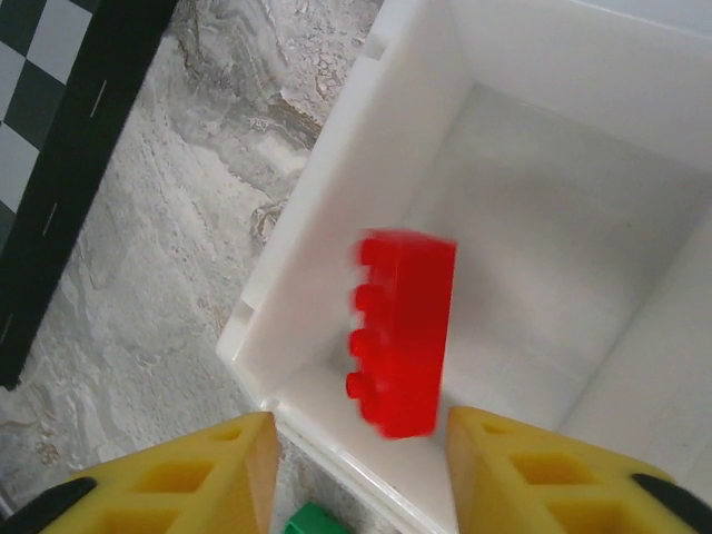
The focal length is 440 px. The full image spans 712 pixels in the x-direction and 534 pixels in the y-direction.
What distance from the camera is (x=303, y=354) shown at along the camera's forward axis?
179mm

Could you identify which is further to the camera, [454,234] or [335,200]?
[454,234]

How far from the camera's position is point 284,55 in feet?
0.745

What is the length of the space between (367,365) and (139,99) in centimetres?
23.2

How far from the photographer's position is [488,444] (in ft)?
0.238

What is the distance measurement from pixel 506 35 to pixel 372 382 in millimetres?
114

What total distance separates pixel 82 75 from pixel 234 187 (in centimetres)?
10.4

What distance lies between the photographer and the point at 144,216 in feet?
0.864

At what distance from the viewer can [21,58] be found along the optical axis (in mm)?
249

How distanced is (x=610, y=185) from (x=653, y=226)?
21 millimetres

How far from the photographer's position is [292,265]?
134mm

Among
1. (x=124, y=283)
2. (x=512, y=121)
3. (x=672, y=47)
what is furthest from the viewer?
(x=124, y=283)

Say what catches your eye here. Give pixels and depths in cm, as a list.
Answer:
- red brick (403,335): 13.0 cm

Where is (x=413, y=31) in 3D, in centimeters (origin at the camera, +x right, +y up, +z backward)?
(1.6, 6.6, -12.1)

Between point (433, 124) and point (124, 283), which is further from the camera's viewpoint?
point (124, 283)

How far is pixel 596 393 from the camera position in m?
0.160

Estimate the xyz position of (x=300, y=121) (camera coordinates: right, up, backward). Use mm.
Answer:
(-29, 75, -222)

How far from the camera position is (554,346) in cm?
17.1
